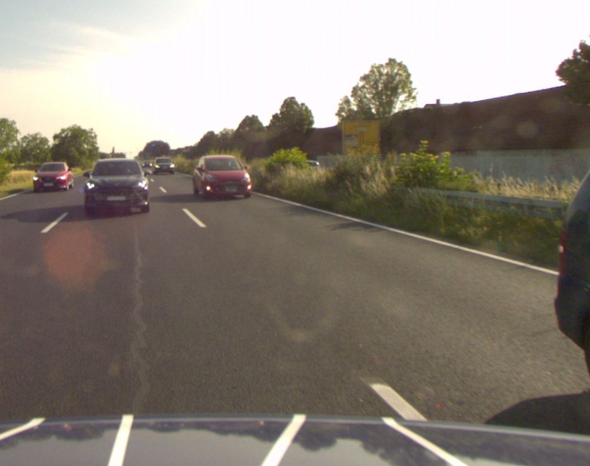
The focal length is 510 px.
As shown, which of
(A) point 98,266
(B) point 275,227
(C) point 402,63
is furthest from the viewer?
(C) point 402,63

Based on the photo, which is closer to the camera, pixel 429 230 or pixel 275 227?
pixel 429 230

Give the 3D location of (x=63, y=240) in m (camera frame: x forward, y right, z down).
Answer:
(9.68, -4.70, 0.25)

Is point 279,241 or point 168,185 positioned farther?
point 168,185

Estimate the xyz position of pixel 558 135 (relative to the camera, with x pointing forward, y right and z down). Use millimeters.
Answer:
(36371, 14632, -6148)

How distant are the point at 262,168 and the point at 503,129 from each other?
2327 cm

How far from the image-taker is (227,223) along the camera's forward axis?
12580mm

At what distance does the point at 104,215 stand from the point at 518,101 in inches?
1418

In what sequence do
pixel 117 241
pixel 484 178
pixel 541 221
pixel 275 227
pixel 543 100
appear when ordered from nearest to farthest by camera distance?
pixel 541 221 → pixel 484 178 → pixel 117 241 → pixel 275 227 → pixel 543 100

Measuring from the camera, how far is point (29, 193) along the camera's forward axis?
899 inches

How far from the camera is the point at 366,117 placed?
53173mm

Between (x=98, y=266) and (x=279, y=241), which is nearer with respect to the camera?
(x=98, y=266)

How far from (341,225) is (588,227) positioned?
8467 mm

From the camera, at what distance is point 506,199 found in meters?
4.38

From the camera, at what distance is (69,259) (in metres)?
7.95

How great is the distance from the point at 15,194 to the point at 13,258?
17.7 meters

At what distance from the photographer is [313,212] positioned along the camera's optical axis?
15180 mm

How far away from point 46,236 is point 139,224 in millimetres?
2458

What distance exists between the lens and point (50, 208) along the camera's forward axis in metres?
16.1

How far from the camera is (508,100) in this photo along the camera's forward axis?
143 feet

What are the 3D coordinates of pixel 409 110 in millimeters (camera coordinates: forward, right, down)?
(56435, 10523, -12569)

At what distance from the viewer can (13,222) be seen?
40.9 ft

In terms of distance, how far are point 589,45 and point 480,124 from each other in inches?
609
